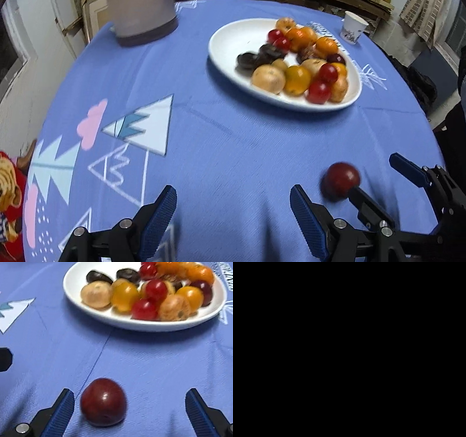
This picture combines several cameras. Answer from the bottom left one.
Is the dark red plum at pixel x=103, y=402 more than 7 cm wide, edge to edge? Return a boolean.
=> false
depth from camera for the dark red plum at pixel x=103, y=402
=> around 14 cm
